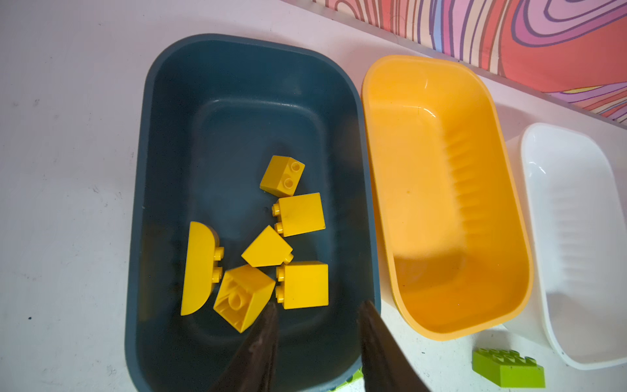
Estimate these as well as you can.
I can touch the lime green brick at 510,370 with my fingertips by moving 20.7 cm right, 17.2 cm down and 6.4 cm forward.
To point right at the yellow brick at 284,172, I need to shift 2.6 cm left and 1.4 cm up.
The arm's lateral step to align the jaws with the yellow lego at 247,287 is 5.2 cm left.
The remaining forward travel before the fingers are even with the yellow lego at 247,287 is 6.1 cm.
